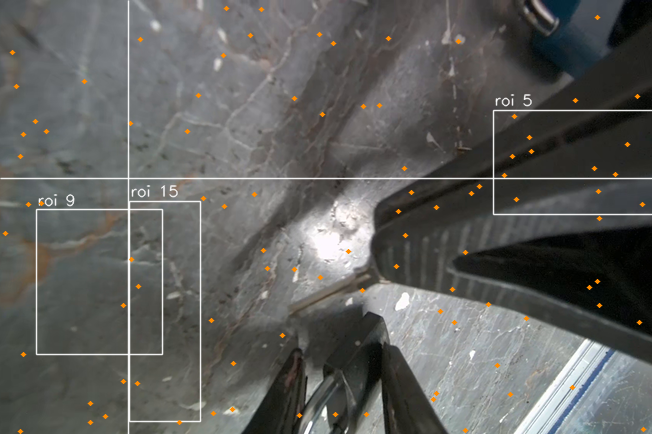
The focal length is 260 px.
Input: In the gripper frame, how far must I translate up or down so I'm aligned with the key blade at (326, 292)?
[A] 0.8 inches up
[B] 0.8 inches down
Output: [A] 0.8 inches up
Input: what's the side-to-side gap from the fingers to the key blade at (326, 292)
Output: 0.2 inches to the left
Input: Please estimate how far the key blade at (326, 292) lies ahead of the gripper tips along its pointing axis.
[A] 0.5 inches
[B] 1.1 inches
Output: [A] 0.5 inches
